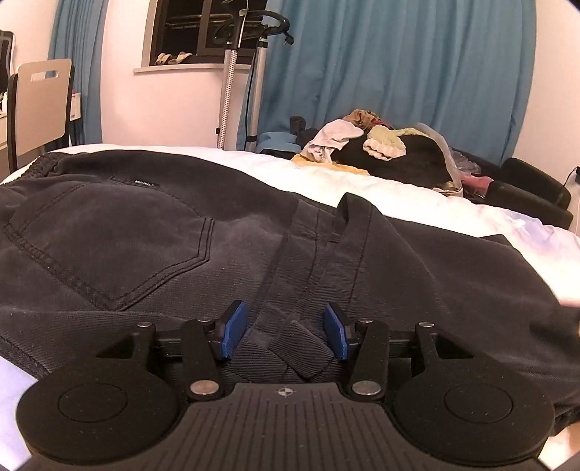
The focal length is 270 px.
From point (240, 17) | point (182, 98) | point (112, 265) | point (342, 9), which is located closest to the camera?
point (112, 265)

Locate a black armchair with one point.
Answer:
(527, 188)

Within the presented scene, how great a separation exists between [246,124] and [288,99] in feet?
1.145

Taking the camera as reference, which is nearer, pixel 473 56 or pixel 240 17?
pixel 240 17

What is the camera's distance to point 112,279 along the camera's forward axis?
14.1 cm

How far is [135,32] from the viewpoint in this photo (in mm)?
1050

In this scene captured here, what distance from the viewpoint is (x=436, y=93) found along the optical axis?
122.1 cm

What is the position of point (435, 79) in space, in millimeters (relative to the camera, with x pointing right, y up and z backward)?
(794, 856, -1180)

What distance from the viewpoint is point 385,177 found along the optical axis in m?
0.958

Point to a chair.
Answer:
(39, 107)

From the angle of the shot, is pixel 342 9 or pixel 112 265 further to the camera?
pixel 342 9

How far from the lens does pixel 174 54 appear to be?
49.00 inches

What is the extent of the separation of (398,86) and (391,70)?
0.305 ft

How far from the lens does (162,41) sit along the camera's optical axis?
1.197m

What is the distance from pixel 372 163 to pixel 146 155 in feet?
2.937

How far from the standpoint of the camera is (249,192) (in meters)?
0.251

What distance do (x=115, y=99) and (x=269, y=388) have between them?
5.782 feet

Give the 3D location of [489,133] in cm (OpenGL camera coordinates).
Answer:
(125.1, 65.2, -131.5)

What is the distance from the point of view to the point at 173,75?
1209 mm

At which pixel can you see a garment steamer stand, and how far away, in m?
[226,88], 0.975 m
